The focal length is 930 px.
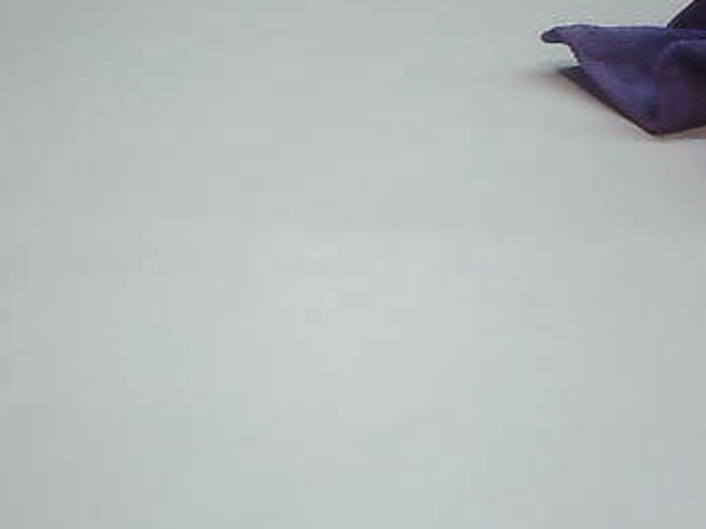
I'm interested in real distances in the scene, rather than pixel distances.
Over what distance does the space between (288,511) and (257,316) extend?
7.7cm

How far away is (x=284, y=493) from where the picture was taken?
0.807ft

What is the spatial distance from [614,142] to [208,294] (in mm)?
181

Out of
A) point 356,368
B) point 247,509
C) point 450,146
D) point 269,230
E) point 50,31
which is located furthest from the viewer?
point 50,31

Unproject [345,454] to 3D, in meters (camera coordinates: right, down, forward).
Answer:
(-0.002, 0.052, 0.257)

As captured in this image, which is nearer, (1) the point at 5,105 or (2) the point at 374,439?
(2) the point at 374,439

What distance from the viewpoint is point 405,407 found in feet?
0.887

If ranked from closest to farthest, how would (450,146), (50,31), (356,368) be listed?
(356,368) < (450,146) < (50,31)

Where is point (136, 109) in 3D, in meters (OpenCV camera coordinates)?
(-0.095, -0.068, 0.408)

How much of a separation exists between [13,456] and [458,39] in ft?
0.977

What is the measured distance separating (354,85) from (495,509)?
0.767 ft

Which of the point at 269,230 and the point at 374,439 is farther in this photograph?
the point at 269,230

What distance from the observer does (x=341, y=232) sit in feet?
1.102

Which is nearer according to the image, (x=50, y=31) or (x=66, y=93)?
(x=66, y=93)

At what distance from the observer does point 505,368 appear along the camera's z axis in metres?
0.282

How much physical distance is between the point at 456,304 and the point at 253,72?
18.2cm

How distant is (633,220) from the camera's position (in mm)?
341

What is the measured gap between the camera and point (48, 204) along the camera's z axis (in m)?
0.351

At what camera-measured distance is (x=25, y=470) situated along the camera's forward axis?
0.252 m

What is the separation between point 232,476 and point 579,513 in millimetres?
91

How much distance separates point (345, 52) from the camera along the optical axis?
449mm

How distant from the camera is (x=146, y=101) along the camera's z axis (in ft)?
1.353

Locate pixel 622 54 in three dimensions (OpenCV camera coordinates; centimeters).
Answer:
(11.6, -9.0, 40.6)
